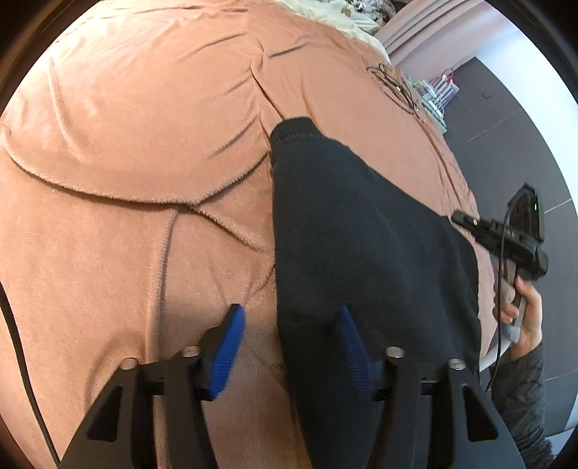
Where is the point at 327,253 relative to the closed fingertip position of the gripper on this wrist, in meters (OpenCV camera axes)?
(0.022, -0.032, 0.001)

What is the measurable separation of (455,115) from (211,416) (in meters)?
2.011

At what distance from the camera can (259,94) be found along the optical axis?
0.203 m

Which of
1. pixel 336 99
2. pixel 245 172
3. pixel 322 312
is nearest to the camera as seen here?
pixel 322 312

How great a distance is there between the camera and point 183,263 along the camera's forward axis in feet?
0.375

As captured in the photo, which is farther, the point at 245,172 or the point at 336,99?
the point at 336,99

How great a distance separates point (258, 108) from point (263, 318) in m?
0.194

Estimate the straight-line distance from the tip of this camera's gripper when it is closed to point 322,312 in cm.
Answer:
2.0

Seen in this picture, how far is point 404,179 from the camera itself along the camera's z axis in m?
0.297

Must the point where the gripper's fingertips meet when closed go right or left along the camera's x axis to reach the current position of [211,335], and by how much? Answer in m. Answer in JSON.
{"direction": "left", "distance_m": 0.033}

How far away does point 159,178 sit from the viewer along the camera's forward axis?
117mm

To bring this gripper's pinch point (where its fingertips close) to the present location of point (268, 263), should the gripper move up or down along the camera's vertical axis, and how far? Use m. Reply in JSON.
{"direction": "up", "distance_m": 0.026}

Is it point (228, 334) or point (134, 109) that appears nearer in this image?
point (228, 334)

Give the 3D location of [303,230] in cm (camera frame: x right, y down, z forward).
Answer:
(0.8, -1.1, 13.6)

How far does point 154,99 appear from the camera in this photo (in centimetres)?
13.7

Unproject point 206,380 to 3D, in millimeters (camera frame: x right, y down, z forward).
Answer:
(-28, 43, 61)

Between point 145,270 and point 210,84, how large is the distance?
0.668 ft

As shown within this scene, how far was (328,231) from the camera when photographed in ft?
0.441

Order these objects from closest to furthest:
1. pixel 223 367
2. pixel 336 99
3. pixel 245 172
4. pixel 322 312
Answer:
pixel 223 367 < pixel 322 312 < pixel 245 172 < pixel 336 99

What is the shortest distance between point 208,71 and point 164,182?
0.181m

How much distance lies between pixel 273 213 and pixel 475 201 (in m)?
1.663

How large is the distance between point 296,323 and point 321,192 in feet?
0.277

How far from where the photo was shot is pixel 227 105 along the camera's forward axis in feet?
0.570

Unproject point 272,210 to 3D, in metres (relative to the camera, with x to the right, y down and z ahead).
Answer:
(-0.012, -0.027, 0.152)

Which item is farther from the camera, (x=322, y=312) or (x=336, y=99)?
(x=336, y=99)

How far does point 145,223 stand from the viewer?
0.107 meters

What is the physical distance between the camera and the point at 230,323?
0.303ft
